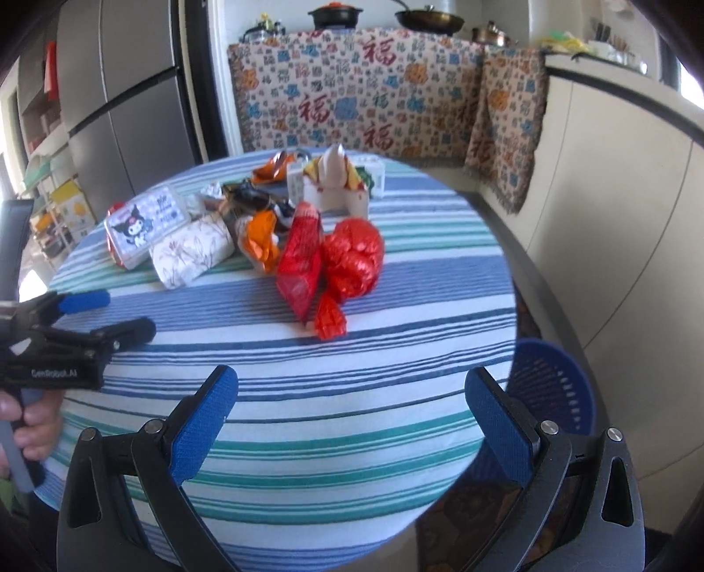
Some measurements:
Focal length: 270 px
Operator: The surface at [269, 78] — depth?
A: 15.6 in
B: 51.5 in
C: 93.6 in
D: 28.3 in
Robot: D
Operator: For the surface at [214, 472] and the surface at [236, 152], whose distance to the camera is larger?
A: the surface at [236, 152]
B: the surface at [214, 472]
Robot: A
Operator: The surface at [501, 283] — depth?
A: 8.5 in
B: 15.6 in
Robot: A
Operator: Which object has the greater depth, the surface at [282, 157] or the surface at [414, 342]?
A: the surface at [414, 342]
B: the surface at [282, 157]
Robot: B
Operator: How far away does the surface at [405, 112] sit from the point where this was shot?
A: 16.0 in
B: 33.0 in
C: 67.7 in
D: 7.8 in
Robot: B
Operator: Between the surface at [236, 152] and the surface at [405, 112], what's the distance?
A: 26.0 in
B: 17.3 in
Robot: A
